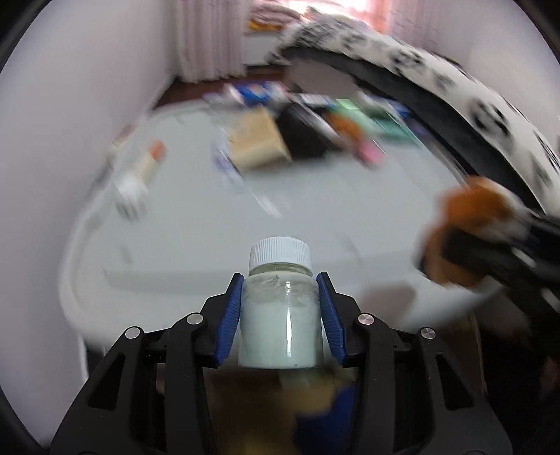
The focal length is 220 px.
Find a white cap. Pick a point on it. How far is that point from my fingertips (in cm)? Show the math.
Where the fingertips would meet: pixel (281, 283), depth ≈ 13.1 cm
White cap: pixel (271, 250), depth ≈ 11.0 cm
Forward = object depth - fingertip depth = 11.0 - 13.1 = -2.1 cm
Right of the fingertips ≈ -0.5 cm
Down from the fingertips ≈ -2.3 cm
Distance = sqrt(forward^2 + right^2 + down^2) = sqrt((-2.1)^2 + (-0.5)^2 + (-2.3)^2) = 3.2 cm
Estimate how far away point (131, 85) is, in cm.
69.2
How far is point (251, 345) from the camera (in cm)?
8.5
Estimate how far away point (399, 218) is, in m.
0.229
